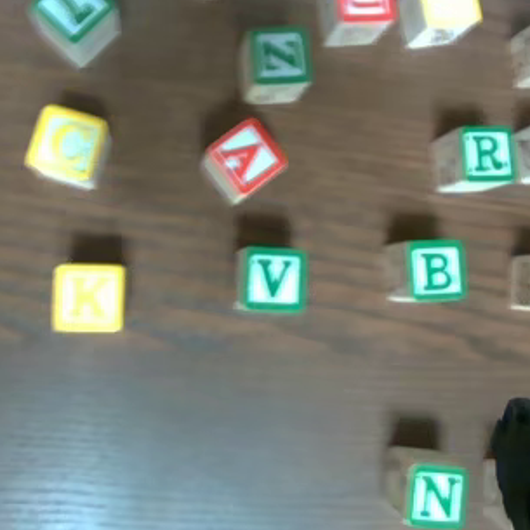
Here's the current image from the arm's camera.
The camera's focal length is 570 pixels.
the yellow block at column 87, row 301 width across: 3 cm.
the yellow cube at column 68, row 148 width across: 3 cm.
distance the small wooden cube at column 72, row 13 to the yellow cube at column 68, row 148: 7 cm.
